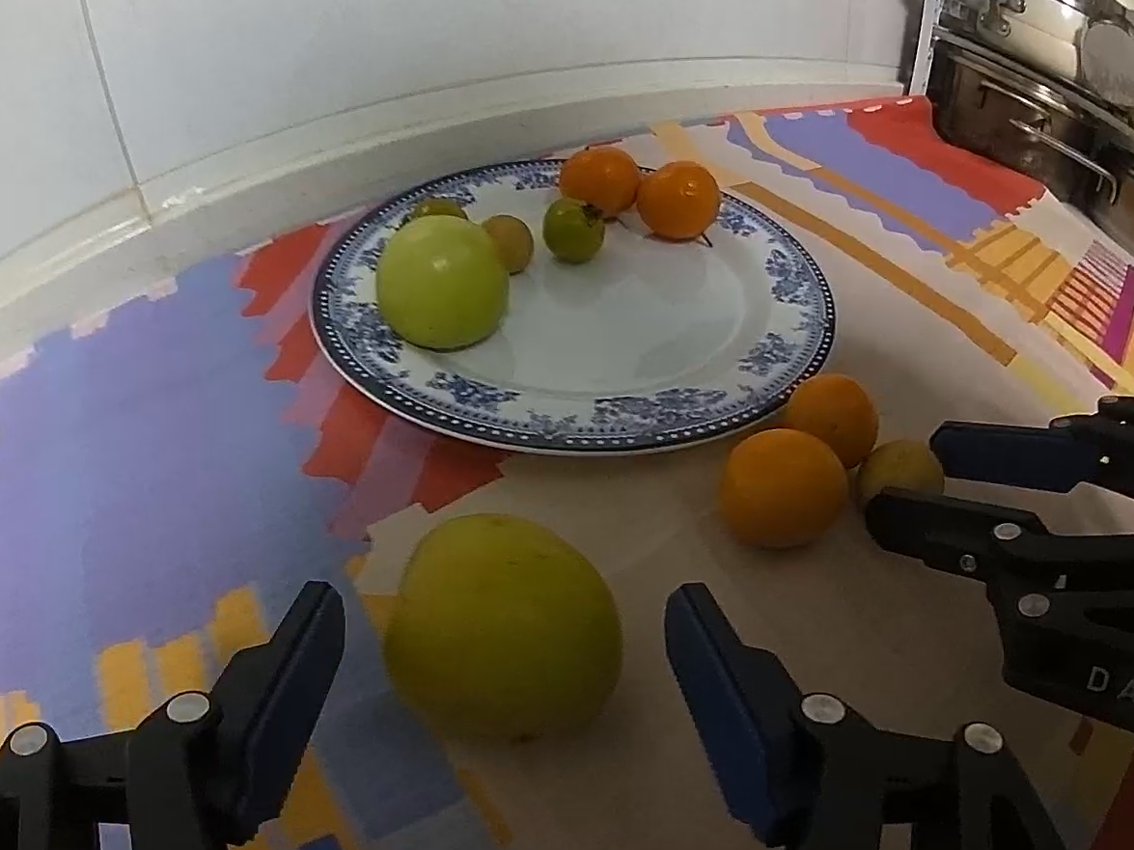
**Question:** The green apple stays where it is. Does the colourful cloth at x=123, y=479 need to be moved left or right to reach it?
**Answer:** Right

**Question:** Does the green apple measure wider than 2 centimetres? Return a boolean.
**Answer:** True

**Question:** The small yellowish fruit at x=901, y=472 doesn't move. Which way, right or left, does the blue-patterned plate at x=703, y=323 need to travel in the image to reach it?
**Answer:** Right

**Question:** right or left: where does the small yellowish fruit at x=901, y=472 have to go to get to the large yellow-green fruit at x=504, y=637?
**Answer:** Left

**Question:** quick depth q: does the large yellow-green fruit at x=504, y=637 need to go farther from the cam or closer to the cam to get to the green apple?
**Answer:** Farther

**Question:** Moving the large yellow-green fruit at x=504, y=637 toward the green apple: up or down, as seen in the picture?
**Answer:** Up

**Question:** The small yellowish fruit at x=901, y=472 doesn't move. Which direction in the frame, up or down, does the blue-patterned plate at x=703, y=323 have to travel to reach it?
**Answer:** Down

